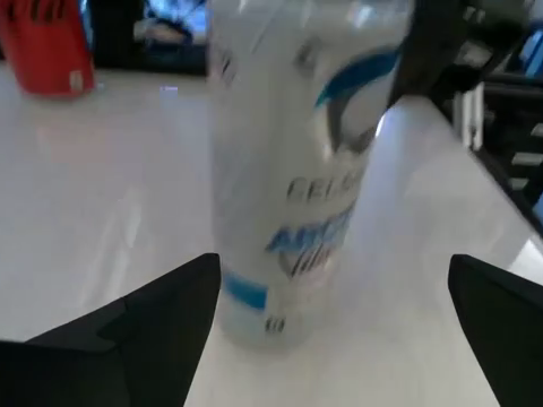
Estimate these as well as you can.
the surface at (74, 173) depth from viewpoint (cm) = 27
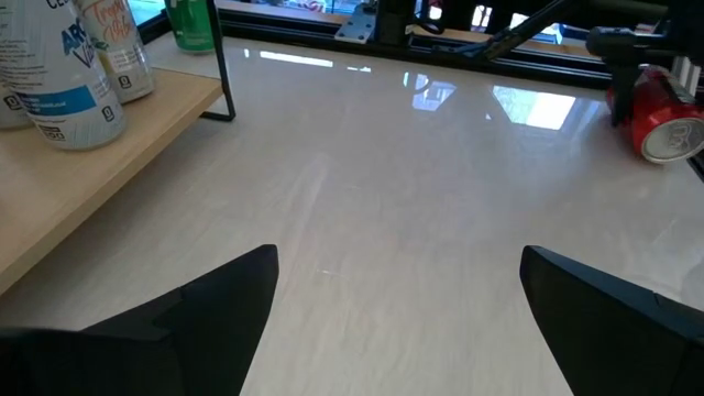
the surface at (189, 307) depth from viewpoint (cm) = 7
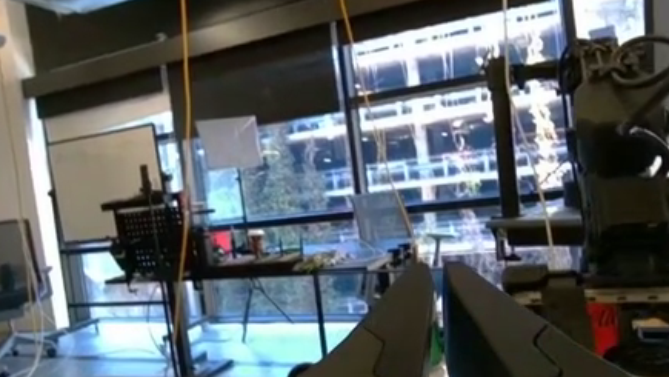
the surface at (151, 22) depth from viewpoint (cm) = 394
